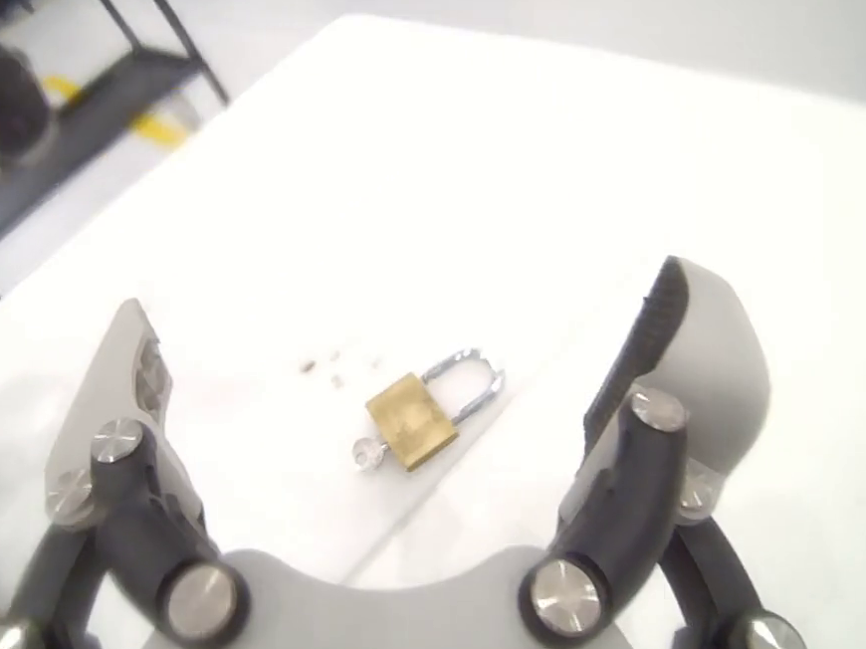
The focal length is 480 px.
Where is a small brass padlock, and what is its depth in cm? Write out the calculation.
Pixel: (415, 429)
Opposite edges: (400, 379), (448, 443)
Size in the image = √((448 − 400)² + (443 − 379)²) = 80 px
True size ≈ 4.5 cm
Depth = focal length × true size ÷ size in the image = 480 × 4.5 ÷ 80 = 27.0 cm
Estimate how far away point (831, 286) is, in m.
0.25
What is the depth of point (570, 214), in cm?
32.8
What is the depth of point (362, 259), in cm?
35.2
